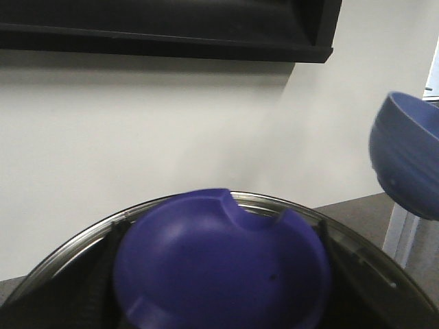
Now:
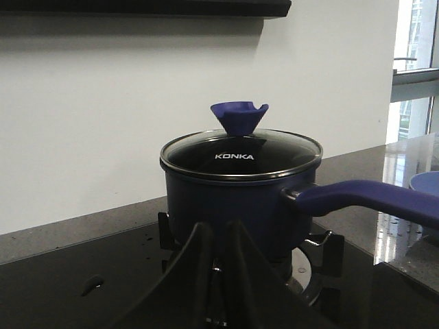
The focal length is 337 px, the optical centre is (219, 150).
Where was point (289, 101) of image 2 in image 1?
[309, 144]
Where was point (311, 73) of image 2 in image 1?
[336, 116]
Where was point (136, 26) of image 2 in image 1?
[157, 60]
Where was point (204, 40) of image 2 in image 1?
[230, 78]
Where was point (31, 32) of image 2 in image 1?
[32, 63]
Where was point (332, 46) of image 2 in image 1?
[362, 88]
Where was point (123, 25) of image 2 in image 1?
[141, 59]
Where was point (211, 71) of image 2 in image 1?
[233, 112]
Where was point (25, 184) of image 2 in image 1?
[10, 232]
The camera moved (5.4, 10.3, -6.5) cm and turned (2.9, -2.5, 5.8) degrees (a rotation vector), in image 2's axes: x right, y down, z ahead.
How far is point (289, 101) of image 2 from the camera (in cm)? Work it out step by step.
Same point in image 1: (309, 144)
Lens distortion: small
With the camera's turn undone = (309, 144) rotated by (-2.9, 2.5, -5.8) degrees = (325, 151)
Disparity in y = 151 - 101 = 50 px
Pixels from centre = 151 - 150 = 1 px
Depth = (focal length * move down - pixels from centre * move ahead) / disparity = (337 * 10.3 - 1 * (-6.5)) / 50 = (3471.1 - (-6.5)) / 50 = 3477.6 / 50 = 69.6 cm
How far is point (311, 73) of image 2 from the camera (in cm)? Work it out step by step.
Same point in image 1: (336, 116)
Lens distortion: small
With the camera's turn undone = (336, 116) rotated by (-2.9, 2.5, -5.8) degrees = (349, 120)
Disparity in y = 120 - 73 = 47 px
Pixels from centre = 120 - 150 = -30 px
Depth = (focal length * move down - pixels from centre * move ahead) / disparity = (337 * 10.3 - (-30) * (-6.5)) / 47 = (3471.1 - 195) / 47 = 3276.1 / 47 = 69.7 cm
